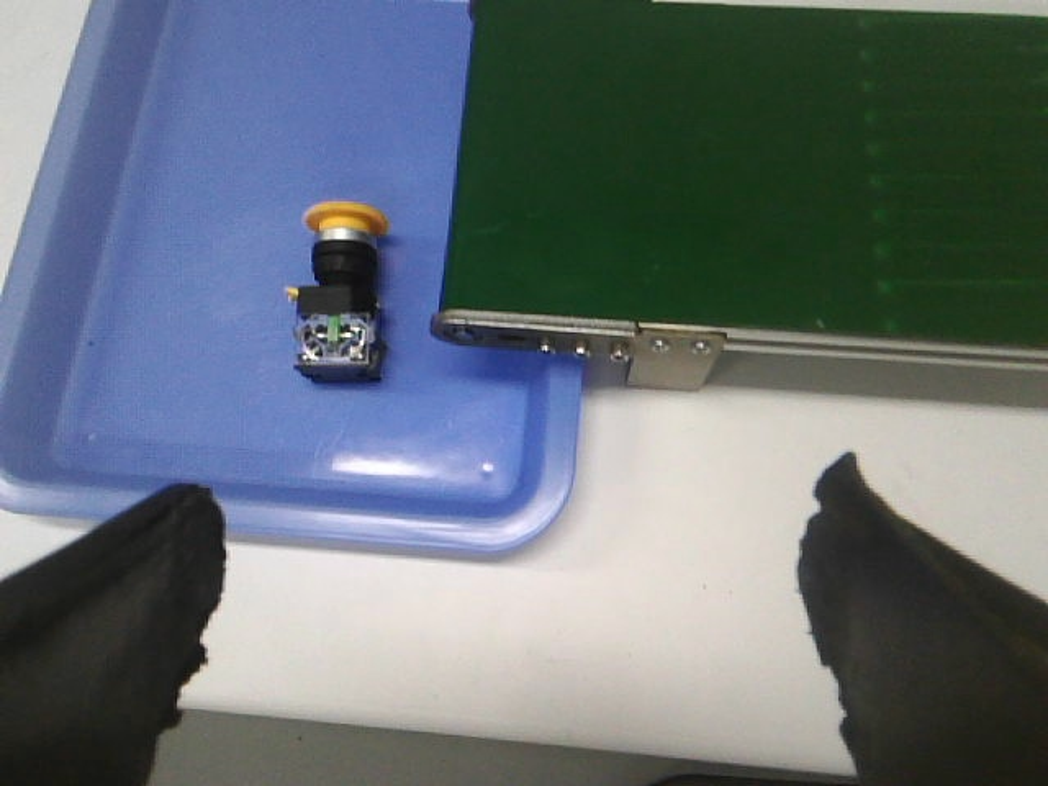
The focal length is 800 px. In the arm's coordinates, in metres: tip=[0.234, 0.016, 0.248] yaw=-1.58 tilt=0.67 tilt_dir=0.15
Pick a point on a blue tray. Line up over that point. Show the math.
Blue tray: pixel (213, 118)
Where the gripper would land: (572, 608)
Error right in the image ≈ -0.182 m
Error up in the image ≈ 0.230 m
Image right, in the arm's axes = (cos(yaw), sin(yaw)) = (cos(-1.58), sin(-1.58)) = (-0.009, -1.000)
Image up, in the arm's axes = (-sin(yaw), cos(yaw)) = (1.000, -0.009)
Move = error right · image right + error up · image up = -0.182 · (-0.009, -1.000) + 0.230 · (1.000, -0.009) = (0.232, 0.180) m
New position = tip + move = (0.234, 0.016) + (0.232, 0.180) = (0.466, 0.196) m
Length of the move = √(0.232² + 0.180²) = 0.294 m
Lined up before moving (within 0.02 m)? 0.294 ≥ 0.02, so no
